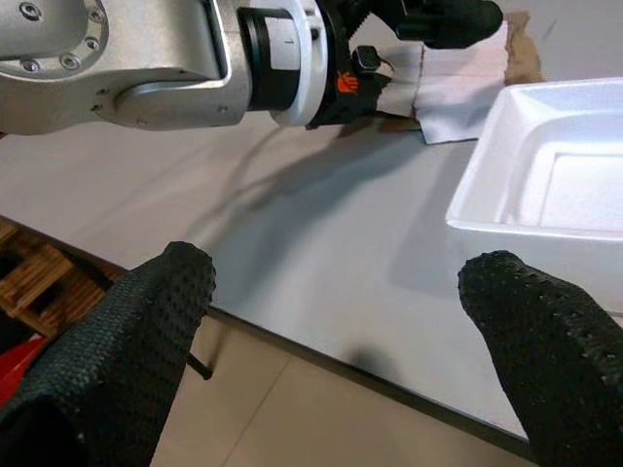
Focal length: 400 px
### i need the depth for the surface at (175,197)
Somewhere near 0.313 meters.

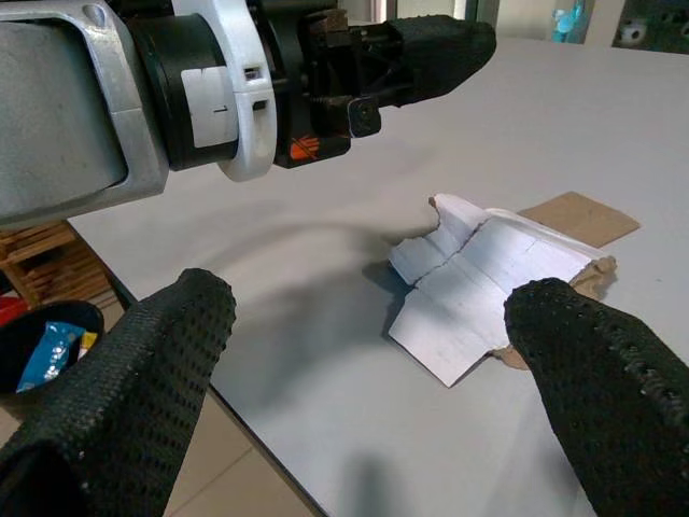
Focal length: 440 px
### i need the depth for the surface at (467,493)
Somewhere near 0.159 meters.

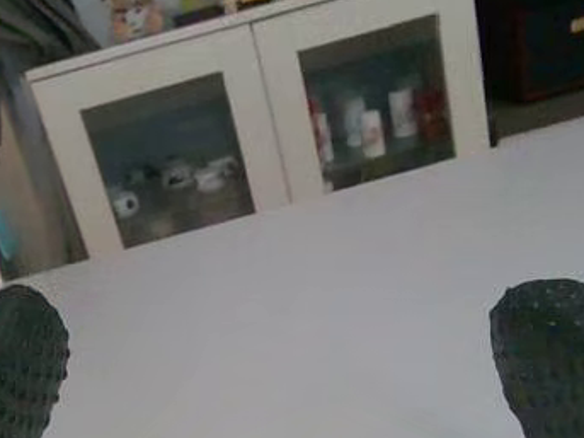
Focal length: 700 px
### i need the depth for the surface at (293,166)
Somewhere near 1.093 meters.

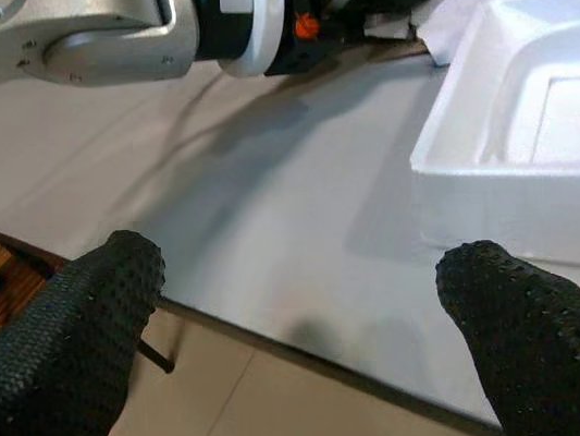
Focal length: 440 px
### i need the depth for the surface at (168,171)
Somewhere near 0.271 meters.

